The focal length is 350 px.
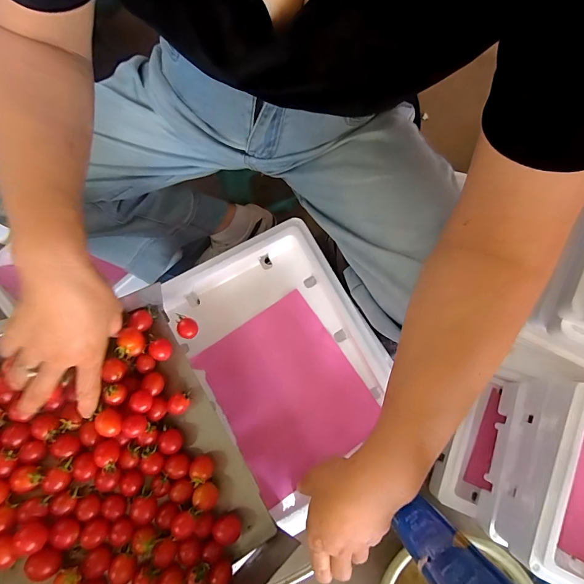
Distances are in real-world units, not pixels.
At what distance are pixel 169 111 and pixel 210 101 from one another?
86 millimetres

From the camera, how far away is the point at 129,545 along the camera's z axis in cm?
33.7

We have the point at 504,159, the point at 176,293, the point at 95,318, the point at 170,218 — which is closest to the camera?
the point at 504,159

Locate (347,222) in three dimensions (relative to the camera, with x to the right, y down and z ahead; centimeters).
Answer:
(6.7, -8.5, 42.4)

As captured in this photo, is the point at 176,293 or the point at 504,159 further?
the point at 176,293

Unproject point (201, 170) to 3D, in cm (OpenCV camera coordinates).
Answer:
(-14.5, -19.4, 55.7)

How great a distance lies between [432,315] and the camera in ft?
0.938

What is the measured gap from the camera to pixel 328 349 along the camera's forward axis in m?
0.489

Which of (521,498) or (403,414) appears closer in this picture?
(403,414)

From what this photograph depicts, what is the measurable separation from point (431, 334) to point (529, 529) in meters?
0.413

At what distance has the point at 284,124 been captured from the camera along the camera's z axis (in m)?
0.395

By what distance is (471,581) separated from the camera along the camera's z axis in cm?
29.0

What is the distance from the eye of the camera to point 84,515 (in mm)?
336

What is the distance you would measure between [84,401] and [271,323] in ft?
0.807

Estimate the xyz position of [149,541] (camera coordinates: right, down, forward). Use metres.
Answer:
(-0.138, 0.243, 0.339)

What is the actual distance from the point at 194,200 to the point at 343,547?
0.553 metres

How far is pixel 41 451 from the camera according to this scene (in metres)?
0.350

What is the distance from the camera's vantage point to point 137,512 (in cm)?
35.0

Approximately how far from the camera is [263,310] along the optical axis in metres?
0.508

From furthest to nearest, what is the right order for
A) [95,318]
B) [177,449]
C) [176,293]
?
1. [176,293]
2. [177,449]
3. [95,318]

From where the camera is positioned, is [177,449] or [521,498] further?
[521,498]

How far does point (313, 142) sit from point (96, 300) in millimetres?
299

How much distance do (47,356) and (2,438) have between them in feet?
0.351
